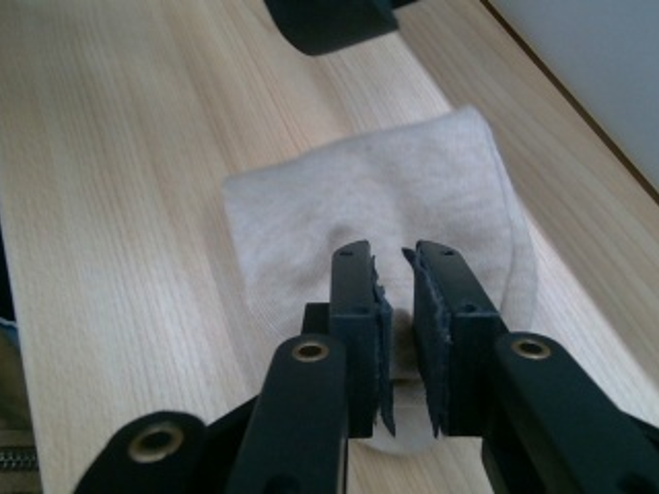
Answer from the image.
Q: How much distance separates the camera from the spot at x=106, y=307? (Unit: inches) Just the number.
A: 6
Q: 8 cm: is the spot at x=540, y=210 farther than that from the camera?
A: yes
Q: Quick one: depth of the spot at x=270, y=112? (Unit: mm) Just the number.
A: 184
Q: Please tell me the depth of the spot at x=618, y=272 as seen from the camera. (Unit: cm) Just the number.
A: 15
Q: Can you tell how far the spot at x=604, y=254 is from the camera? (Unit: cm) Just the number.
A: 15
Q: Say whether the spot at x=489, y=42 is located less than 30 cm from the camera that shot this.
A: yes
